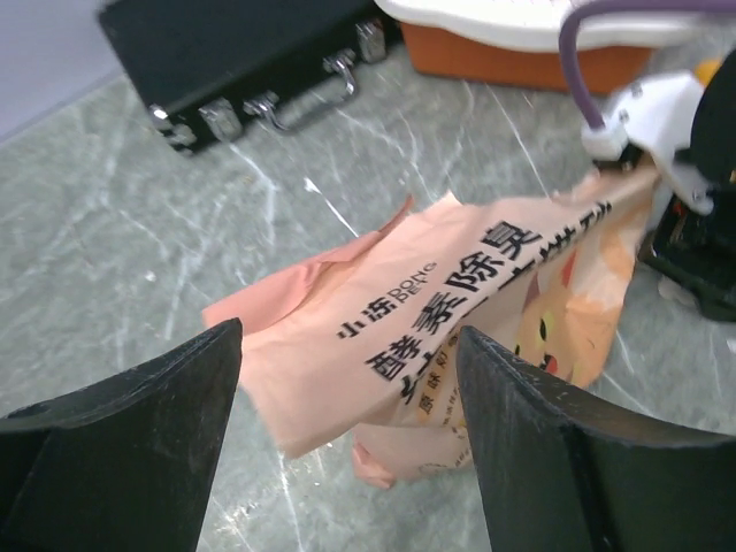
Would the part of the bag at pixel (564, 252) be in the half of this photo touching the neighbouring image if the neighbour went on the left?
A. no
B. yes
A
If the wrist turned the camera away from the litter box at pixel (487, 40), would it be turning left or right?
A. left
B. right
A
